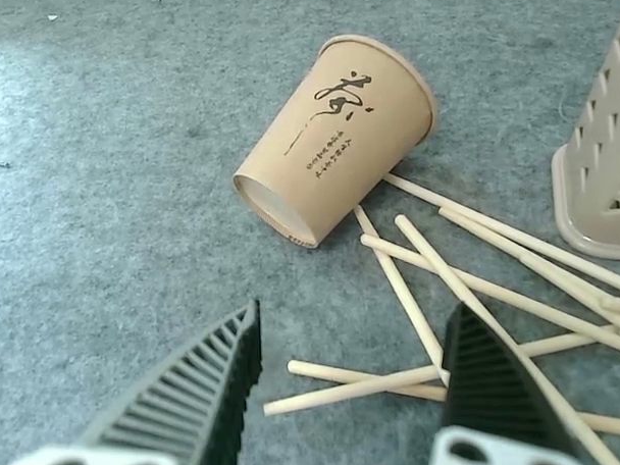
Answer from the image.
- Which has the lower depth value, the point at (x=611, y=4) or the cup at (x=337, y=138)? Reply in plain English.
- The cup at (x=337, y=138) is the nearer one.
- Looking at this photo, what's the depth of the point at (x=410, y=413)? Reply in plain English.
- Around 180 millimetres.
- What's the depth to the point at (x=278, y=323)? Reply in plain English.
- 206 millimetres.
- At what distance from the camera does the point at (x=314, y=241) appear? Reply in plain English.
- It's 200 millimetres away.
